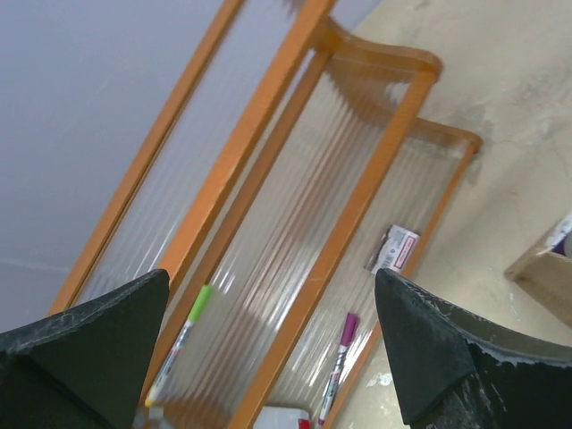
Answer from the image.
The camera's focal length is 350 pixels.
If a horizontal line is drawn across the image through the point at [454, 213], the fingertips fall below it.
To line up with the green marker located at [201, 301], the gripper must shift left.
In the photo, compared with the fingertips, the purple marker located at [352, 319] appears lower.
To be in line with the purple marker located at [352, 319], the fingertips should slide 8.9cm right.
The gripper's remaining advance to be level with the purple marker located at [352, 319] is 12.2cm.
